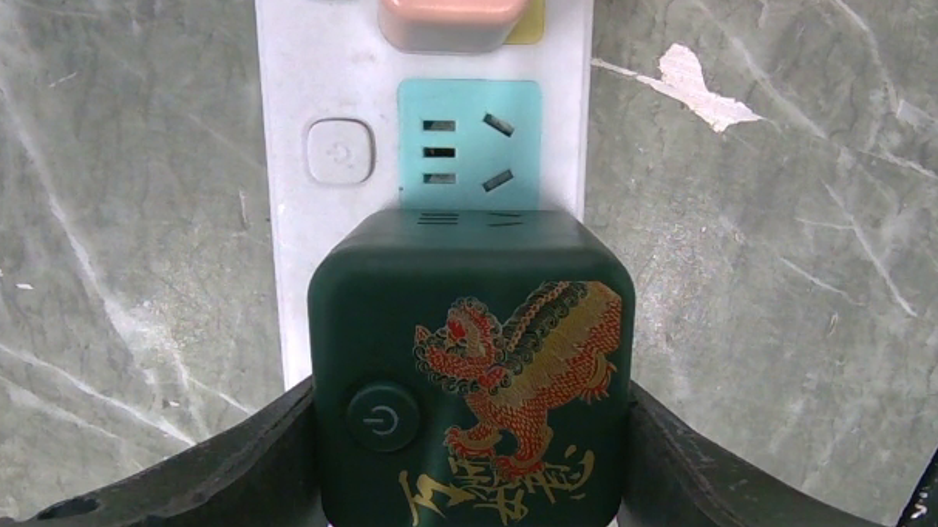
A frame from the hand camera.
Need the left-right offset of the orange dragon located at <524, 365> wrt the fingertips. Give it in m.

0.009 right

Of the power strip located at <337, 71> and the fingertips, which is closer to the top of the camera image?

the power strip located at <337, 71>

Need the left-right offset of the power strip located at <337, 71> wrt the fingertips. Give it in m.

0.033 left

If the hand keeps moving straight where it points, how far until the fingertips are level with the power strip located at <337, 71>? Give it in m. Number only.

0.058

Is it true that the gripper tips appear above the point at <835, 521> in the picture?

yes

